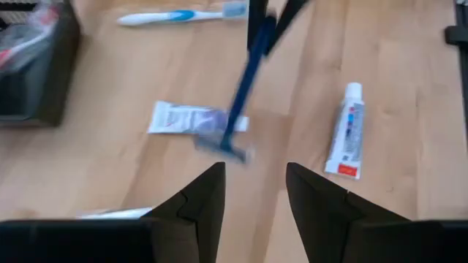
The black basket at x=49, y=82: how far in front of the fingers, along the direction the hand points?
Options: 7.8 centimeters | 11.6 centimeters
11.6 centimeters
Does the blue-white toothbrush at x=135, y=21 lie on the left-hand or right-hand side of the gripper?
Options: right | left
left
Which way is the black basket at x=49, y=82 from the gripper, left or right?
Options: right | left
left
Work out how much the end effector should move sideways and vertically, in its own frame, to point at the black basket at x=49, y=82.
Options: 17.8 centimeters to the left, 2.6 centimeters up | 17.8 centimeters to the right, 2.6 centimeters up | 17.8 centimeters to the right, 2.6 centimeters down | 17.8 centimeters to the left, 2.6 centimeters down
17.8 centimeters to the left, 2.6 centimeters up
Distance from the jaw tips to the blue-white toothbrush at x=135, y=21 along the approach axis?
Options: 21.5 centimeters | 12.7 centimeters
21.5 centimeters
